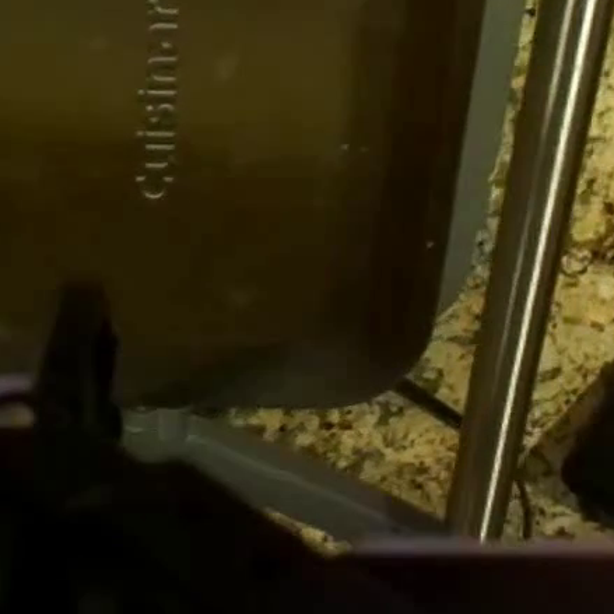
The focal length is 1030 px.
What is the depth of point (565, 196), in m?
0.293
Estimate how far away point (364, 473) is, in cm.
59.3
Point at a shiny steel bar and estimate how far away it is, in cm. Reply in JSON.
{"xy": [522, 315], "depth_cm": 31.0}
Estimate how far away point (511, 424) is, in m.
0.328
